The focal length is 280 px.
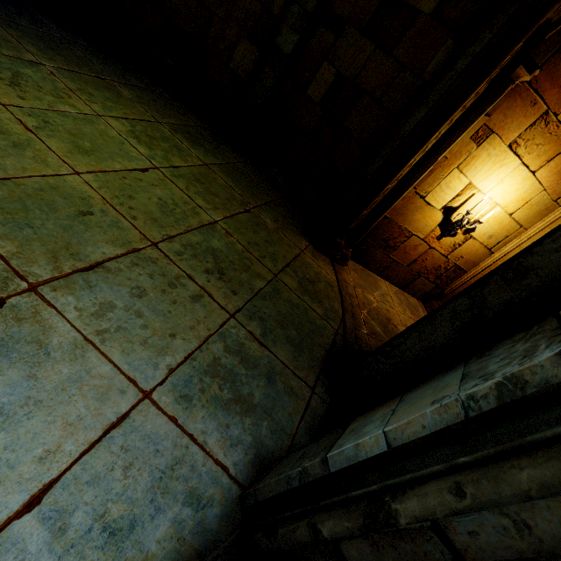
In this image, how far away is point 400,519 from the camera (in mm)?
1006

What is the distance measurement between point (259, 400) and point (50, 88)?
4.74m

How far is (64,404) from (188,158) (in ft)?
13.3

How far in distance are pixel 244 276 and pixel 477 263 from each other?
5.27 meters

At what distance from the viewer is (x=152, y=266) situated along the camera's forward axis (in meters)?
2.74

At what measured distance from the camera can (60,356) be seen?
183 cm

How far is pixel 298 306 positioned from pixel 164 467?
2.30 metres

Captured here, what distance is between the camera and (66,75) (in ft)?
13.6

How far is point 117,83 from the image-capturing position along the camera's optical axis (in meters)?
4.96

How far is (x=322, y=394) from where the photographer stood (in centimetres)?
290

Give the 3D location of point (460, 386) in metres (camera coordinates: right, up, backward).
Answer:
(0.67, -0.39, -1.04)

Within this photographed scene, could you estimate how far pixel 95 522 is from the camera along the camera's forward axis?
1.44 m

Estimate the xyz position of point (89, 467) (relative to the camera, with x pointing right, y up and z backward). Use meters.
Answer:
(-1.06, -1.04, -1.56)

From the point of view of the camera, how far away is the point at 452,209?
5.17m

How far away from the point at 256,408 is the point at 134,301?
137 cm

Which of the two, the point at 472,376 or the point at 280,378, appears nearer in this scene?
the point at 472,376

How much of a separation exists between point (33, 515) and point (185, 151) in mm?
4757

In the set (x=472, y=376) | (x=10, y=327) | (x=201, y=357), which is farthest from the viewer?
(x=201, y=357)

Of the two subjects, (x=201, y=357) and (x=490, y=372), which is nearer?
(x=490, y=372)

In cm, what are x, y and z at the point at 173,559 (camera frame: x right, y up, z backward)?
(-58, -151, -152)

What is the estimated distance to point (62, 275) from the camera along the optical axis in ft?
7.14

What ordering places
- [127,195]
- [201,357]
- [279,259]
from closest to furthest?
[201,357] < [127,195] < [279,259]

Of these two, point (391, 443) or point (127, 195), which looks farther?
point (127, 195)
